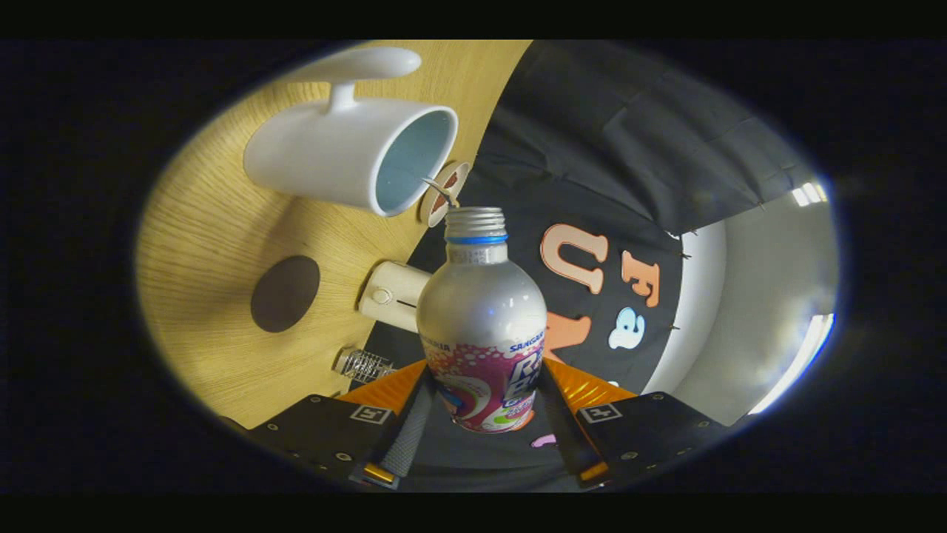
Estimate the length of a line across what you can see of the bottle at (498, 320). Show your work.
True size ≈ 6.0 cm
Edge pixels: (416, 320), (545, 320)
Size in pixels = 545 - 416 = 129 px
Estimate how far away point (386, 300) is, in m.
0.397
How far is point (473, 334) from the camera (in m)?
0.097
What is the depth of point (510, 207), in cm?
82.1
